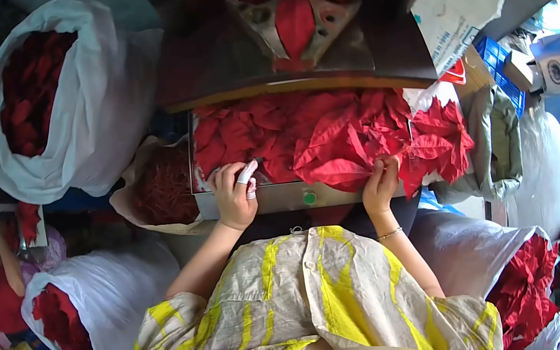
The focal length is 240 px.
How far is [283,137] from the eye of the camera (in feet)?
1.537

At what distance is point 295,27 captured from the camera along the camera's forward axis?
24.9 centimetres

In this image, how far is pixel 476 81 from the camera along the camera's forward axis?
59.4 centimetres

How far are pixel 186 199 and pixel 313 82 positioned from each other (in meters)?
0.483

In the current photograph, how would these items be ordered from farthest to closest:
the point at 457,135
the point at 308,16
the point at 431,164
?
the point at 431,164 > the point at 457,135 > the point at 308,16

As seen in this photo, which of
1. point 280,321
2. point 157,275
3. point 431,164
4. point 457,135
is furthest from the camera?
point 157,275

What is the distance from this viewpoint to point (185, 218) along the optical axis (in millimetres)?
588

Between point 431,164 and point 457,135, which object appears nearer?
point 457,135

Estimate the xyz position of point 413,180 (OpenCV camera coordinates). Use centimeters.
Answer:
(24.7, 0.7, 38.4)

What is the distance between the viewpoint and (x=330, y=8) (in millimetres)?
252

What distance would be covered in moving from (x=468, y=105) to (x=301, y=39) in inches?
23.37

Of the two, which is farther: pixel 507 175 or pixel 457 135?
pixel 507 175

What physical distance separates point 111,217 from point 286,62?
4.112 feet

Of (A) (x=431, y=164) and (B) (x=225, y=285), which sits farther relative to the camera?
(A) (x=431, y=164)

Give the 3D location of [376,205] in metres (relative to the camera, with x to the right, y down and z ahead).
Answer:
(0.186, 0.058, 0.423)

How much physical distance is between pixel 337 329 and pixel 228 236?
31.0cm

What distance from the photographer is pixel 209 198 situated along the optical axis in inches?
19.06

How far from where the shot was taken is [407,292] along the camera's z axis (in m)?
0.217

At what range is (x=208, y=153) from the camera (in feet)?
1.576

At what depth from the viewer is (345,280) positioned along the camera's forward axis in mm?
245

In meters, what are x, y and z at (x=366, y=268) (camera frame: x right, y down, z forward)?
(0.107, 0.116, 0.261)

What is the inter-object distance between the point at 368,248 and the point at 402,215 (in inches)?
13.27

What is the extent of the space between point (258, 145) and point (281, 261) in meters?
0.257
